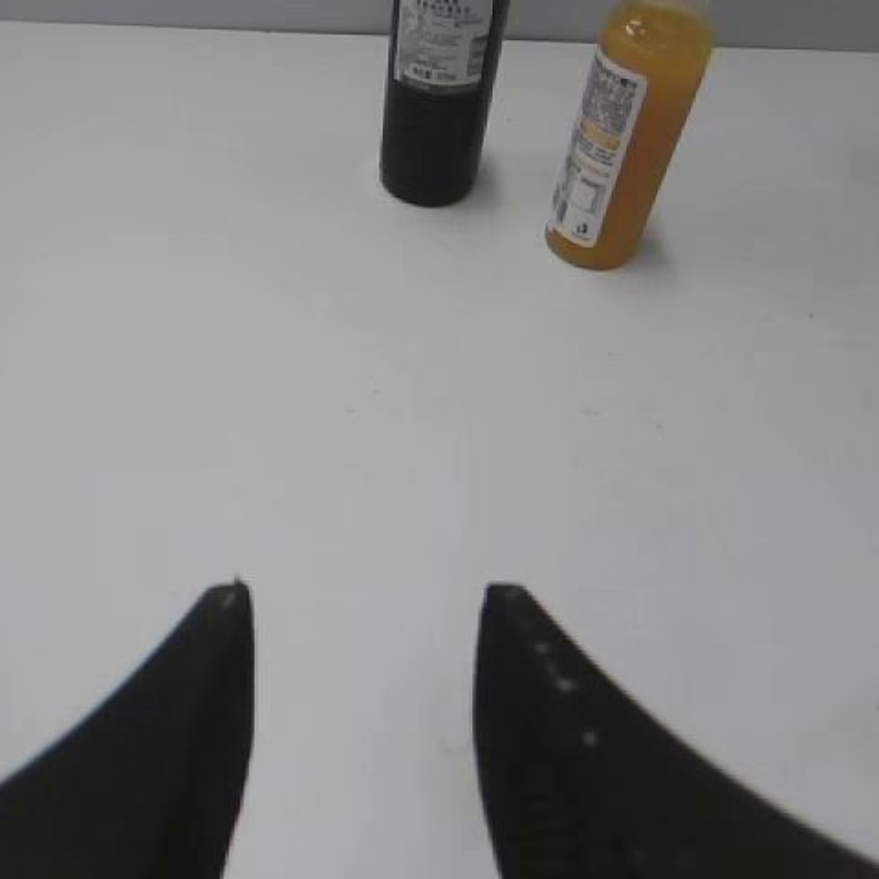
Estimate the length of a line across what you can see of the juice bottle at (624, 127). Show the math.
Real size ≈ 4.9 cm
Edge pixels: (582, 113), (675, 144)
Size in the image = √((675 - 582)² + (144 - 113)²) = 98 px
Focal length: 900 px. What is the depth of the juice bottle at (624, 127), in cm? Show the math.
Distance from the camera = focal length · real size / size in the image = 900 · 4.9 / 98 = 45.0 cm
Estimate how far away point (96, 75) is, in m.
0.615
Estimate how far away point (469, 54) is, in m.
0.470
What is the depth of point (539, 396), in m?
0.456
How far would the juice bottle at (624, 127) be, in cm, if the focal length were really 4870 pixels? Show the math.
Distance from the camera = focal length · real size / size in the image = 4870 · 4.9 / 98 = 243.5 cm
